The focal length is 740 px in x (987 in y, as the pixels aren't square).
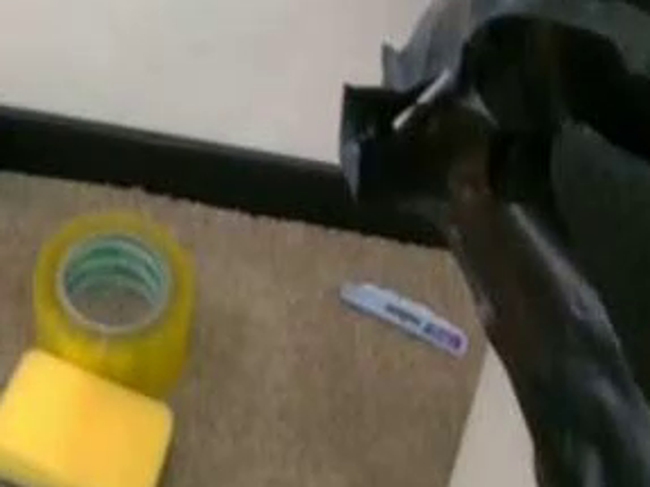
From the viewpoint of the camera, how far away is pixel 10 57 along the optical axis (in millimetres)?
606

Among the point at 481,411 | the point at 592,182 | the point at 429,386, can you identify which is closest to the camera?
the point at 592,182

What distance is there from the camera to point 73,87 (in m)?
0.624

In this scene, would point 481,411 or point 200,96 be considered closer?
point 481,411

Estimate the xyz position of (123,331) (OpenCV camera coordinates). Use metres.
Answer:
(-0.143, 0.047, 0.515)

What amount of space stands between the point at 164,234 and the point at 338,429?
176 millimetres

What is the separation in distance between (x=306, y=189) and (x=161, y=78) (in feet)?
0.506

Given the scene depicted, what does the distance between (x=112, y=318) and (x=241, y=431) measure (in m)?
0.123

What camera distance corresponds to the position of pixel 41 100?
62.9 centimetres

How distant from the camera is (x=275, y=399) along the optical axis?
574mm

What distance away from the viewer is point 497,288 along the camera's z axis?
0.291m

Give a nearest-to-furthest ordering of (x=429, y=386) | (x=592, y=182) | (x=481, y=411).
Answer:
(x=592, y=182) → (x=481, y=411) → (x=429, y=386)

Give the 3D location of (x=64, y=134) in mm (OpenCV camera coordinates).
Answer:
(-237, -74, 640)

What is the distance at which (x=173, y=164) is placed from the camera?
2.163ft

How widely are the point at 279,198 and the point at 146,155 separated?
0.417ft

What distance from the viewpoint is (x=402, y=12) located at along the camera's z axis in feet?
2.013

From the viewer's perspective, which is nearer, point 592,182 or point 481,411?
point 592,182

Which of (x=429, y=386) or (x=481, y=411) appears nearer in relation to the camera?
(x=481, y=411)

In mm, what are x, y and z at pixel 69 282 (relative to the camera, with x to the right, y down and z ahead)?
(-198, 23, 553)

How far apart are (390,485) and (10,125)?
1.300 feet

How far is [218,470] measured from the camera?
1.722 feet

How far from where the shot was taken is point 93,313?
56.8cm

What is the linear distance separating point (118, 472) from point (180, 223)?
22.7 cm
